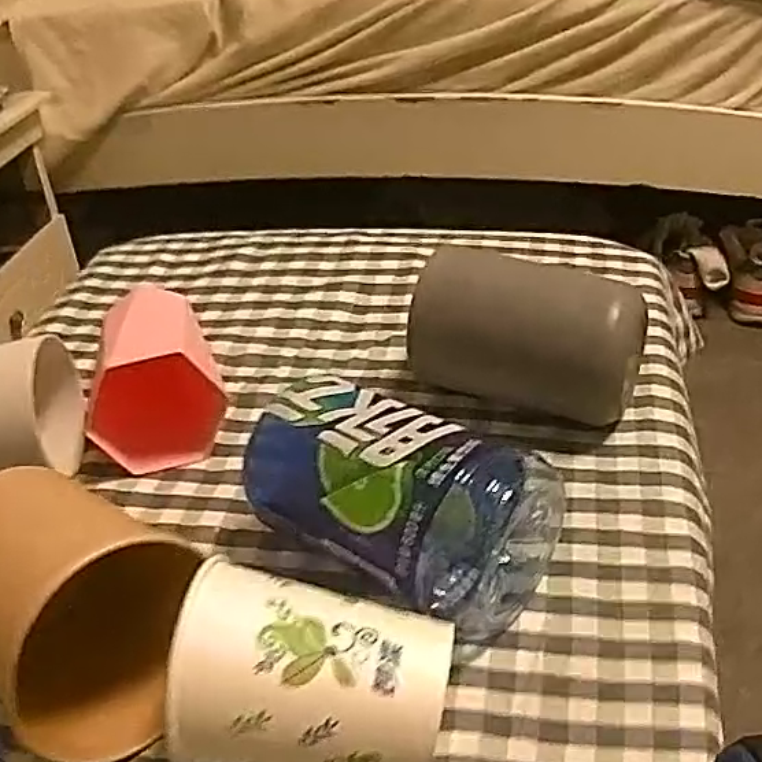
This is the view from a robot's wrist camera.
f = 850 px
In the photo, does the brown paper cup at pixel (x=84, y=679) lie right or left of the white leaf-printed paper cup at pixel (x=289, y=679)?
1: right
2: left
2
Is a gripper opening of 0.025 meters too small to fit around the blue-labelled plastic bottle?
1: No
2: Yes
2
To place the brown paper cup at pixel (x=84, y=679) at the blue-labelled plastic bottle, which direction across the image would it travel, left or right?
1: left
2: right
2
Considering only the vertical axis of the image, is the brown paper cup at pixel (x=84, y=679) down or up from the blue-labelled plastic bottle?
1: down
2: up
1
